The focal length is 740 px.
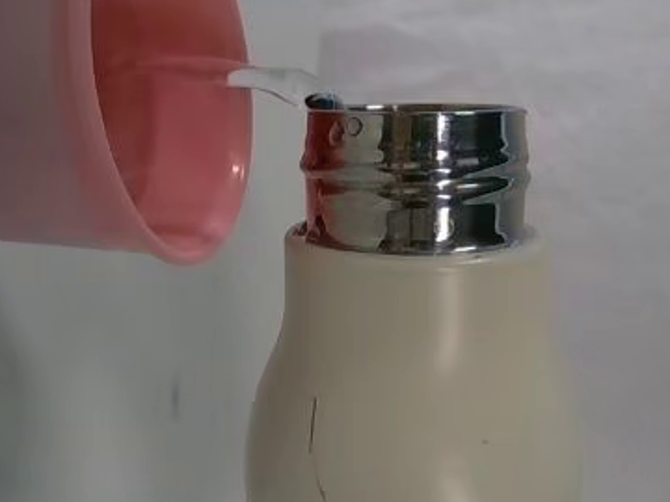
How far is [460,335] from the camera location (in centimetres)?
12.1

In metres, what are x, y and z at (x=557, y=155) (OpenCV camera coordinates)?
(0.164, -0.070, 0.539)

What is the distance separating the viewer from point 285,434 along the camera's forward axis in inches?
5.29

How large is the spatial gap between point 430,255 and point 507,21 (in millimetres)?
509

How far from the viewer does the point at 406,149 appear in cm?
11.9

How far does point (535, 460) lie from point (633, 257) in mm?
414

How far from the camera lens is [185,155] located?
16.7cm

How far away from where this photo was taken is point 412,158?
4.70 inches

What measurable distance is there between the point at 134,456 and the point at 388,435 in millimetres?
184

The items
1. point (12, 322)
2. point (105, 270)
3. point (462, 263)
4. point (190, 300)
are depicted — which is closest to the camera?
point (462, 263)

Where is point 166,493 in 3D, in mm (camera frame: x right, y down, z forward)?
(-70, 101, 301)

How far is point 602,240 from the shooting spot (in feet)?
1.681

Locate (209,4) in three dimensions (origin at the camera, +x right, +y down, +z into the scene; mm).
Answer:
(-26, -51, 160)

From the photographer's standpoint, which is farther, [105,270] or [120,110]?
[105,270]

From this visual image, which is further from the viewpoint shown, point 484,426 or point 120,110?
point 120,110

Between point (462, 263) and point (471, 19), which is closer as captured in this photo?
point (462, 263)

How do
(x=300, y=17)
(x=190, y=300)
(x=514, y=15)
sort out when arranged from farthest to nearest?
1. (x=514, y=15)
2. (x=300, y=17)
3. (x=190, y=300)

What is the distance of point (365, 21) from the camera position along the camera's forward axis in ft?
1.998

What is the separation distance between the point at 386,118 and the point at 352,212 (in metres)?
0.016

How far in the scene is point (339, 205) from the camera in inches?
4.95

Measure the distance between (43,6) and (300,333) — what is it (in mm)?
65

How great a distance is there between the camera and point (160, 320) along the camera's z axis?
0.996 feet

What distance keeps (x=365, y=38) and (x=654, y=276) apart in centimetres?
29.1
